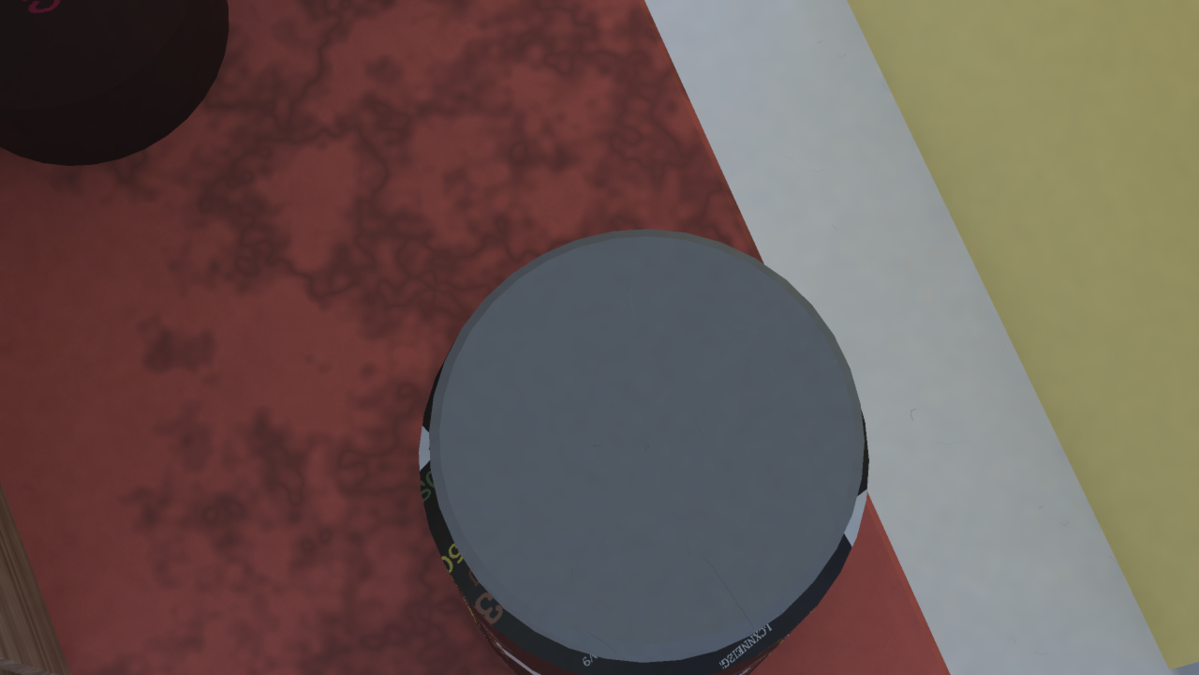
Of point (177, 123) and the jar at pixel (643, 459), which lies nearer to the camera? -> jar at pixel (643, 459)
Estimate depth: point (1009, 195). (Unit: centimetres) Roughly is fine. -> 126
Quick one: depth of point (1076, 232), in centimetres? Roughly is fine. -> 117
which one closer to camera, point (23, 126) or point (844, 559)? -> point (844, 559)
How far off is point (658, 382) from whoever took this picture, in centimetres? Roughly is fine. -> 34
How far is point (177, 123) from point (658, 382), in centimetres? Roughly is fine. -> 20
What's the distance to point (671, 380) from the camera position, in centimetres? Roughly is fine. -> 34
